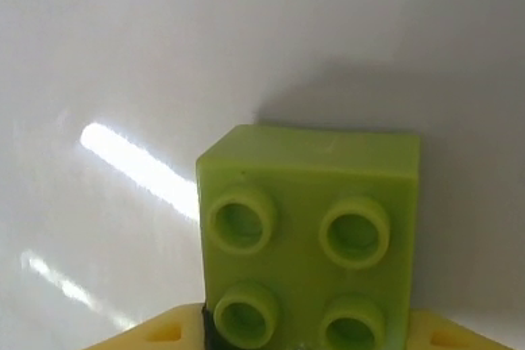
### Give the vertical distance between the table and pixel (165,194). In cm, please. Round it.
About 0 centimetres.

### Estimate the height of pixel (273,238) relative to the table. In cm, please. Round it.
About 2 centimetres.

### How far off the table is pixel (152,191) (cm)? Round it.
About 0 centimetres.

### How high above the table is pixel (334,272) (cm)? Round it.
About 2 centimetres.

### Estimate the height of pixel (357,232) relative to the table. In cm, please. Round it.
About 2 centimetres.

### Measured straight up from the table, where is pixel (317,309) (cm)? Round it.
About 2 centimetres.

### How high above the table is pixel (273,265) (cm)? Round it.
About 2 centimetres.

